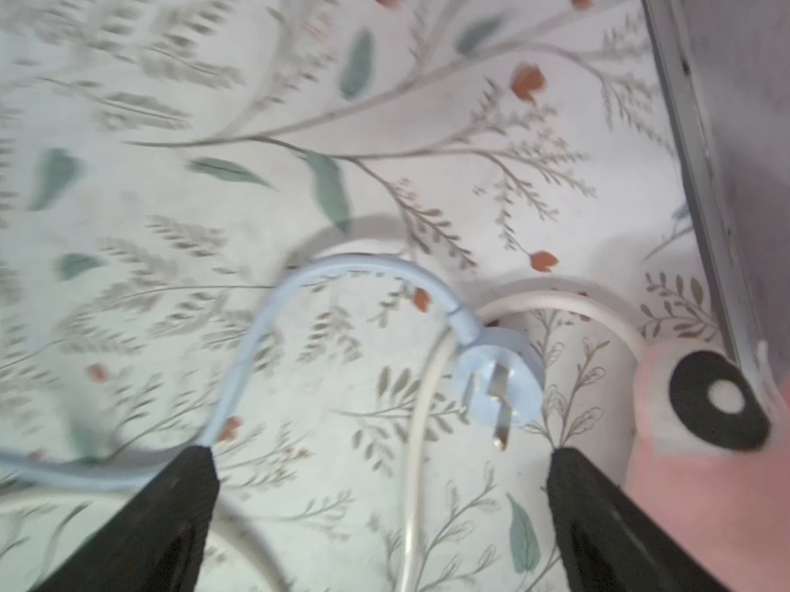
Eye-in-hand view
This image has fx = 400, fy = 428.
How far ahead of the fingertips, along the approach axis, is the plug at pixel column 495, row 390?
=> 59 millimeters.
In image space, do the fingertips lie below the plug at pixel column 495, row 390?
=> Yes.
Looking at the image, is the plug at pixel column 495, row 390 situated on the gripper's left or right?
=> Easy: right.
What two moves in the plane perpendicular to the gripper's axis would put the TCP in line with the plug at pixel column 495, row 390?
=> The gripper should go 45 millimeters right and 34 millimeters down.
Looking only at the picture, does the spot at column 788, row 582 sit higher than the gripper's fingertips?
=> No.
